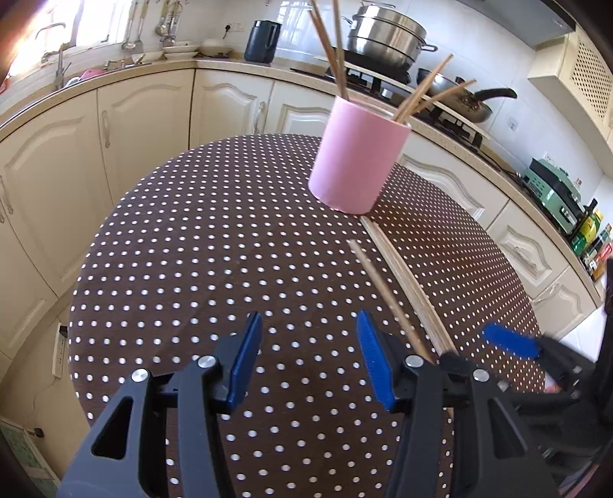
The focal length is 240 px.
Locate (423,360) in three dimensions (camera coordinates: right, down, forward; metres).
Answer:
(0.042, 0.038, 0.073)

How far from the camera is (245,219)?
0.657 feet

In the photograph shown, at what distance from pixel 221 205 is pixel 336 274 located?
0.396 feet

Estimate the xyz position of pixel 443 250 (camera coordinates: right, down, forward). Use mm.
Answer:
(168, -8, 260)

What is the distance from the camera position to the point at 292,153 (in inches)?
12.48

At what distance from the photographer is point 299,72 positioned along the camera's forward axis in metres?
0.598

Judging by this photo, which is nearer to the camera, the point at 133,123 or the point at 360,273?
the point at 360,273

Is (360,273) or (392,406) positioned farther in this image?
(360,273)

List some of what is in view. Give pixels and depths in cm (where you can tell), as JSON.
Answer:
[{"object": "steel pot", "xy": [387, 38]}, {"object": "dark kettle", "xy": [264, 42]}, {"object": "pink cup", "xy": [358, 165], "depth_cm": 20.8}, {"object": "dotted brown table", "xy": [192, 249], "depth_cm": 16.3}]

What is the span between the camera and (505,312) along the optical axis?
220mm

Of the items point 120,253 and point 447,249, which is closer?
point 120,253

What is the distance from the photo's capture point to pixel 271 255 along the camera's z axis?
0.181 metres

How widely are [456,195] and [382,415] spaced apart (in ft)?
2.201

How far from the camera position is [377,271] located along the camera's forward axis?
20.1cm

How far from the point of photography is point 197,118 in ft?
2.650

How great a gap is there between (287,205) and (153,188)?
0.142m

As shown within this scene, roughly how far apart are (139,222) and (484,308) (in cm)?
36.0

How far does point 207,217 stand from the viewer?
0.189 meters
